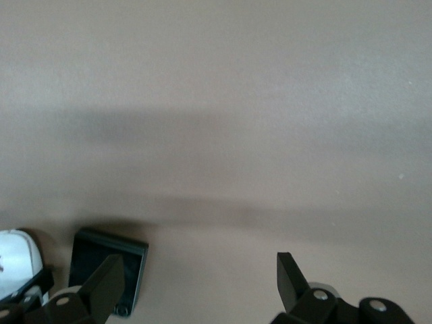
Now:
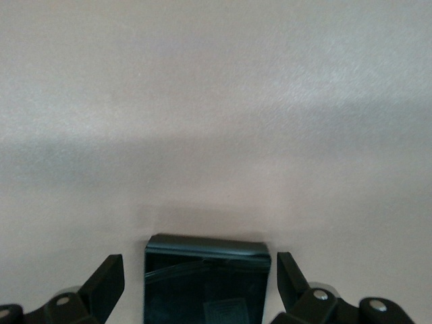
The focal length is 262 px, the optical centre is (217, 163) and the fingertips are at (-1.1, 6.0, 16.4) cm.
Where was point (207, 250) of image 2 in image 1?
[109, 240]
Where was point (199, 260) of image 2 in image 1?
[104, 246]
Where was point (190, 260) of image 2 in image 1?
[99, 245]
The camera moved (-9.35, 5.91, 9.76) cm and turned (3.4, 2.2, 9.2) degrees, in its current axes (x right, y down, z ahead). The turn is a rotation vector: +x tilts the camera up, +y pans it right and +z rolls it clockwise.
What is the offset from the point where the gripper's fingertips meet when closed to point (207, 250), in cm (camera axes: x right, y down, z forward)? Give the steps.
In image 1: (109, 240)
Lens distortion: small
With the camera's turn undone = (109, 240) rotated by (-3.4, -2.2, -9.2) degrees = (110, 276)
Shift in x = 110 - 207 = -97 px
Pixels from centre = 110 - 217 = -107 px
Depth = (focal length × move right - pixels from centre × move ahead) / shift = (262 × (-9.35) - (-107) × 9.76) / (-97) = (-2449.7 - (-1044.32)) / (-97) = -1405.38 / (-97) = 14.5 cm
Right of the camera = (x - centre x) × depth / focal length = (207 - 217) × 14.5 / 262 = -0.6 cm
Down from the camera = (y - centre y) × depth / focal length = (250 - 163) × 14.5 / 262 = 4.8 cm
From the fingertips = (right, down, depth) - fingertips = (-0.6, 4.8, 14.5) - (-1.1, 6.0, 16.4) = (0.5, -1.2, -1.9) cm
Between the fingers? maybe
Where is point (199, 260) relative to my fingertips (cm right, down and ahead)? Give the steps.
In image 1: (104, 246)
Lens distortion: small
With the camera's turn undone = (104, 246) rotated by (-3.4, -2.2, -9.2) degrees = (106, 284)
Shift in x = 106 - 199 = -93 px
Pixels from centre = 106 - 217 = -111 px
Depth = (focal length × move right - pixels from centre × move ahead) / shift = (262 × (-9.35) - (-111) × 9.76) / (-93) = (-2449.7 - (-1083.36)) / (-93) = -1366.34 / (-93) = 14.7 cm
Right of the camera = (x - centre x) × depth / focal length = (199 - 217) × 14.7 / 262 = -1.0 cm
Down from the camera = (y - centre y) × depth / focal length = (260 - 163) × 14.7 / 262 = 5.4 cm
From the fingertips = (right, down, depth) - fingertips = (-1.0, 5.4, 14.7) - (-1.1, 6.0, 16.4) = (0.1, -0.6, -1.7) cm
Between the fingers? yes
